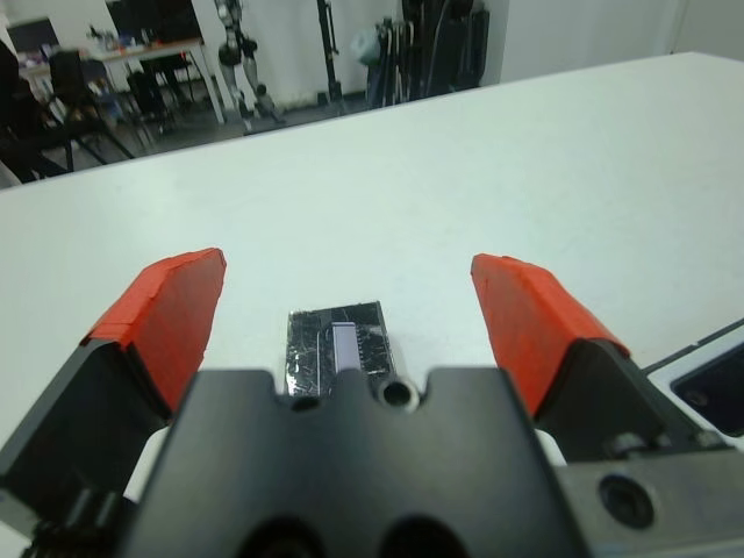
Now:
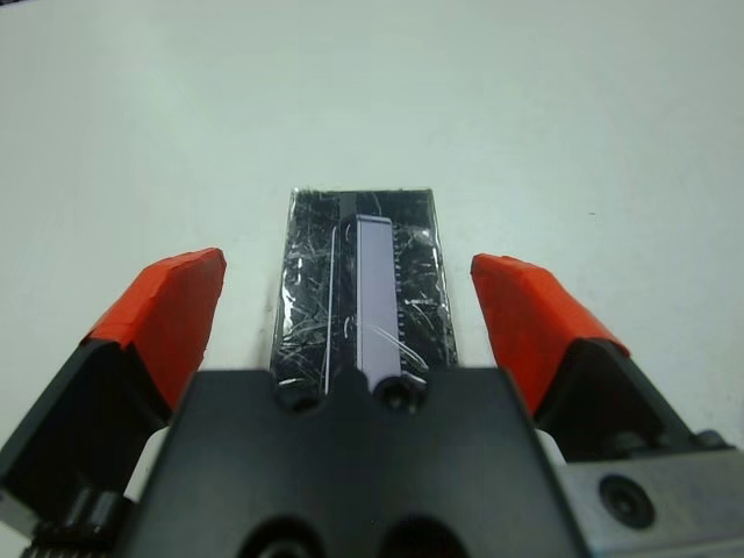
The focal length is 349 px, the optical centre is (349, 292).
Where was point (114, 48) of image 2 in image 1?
[161, 230]
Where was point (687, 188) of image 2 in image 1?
[564, 275]
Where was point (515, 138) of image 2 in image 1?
[441, 259]
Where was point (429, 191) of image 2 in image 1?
[378, 302]
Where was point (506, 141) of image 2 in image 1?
[435, 261]
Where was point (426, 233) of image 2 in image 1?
[377, 328]
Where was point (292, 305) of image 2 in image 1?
[293, 385]
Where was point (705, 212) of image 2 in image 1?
[579, 289]
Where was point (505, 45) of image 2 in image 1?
[431, 197]
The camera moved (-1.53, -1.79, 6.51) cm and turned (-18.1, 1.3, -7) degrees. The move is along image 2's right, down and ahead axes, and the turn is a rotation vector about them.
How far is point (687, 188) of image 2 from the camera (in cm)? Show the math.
Same point in image 1: (564, 275)
Lens distortion: too large to triangulate
Depth by eye ~ 16.1 cm
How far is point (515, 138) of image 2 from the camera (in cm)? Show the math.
Same point in image 1: (441, 259)
Lens distortion: small
Corrected for the turn = (441, 259) rotated by (18.1, -1.3, 7) degrees = (450, 154)
Shift in x = 450 - 515 = -65 px
Pixels from centre = 450 - 349 = 101 px
Depth = (focal length * move right - pixels from centre * move ahead) / shift = (349 * (-1.53) - 101 * 6.51) / (-65) = (-533.97 - 657.51) / (-65) = -1191.48 / (-65) = 18.3 cm
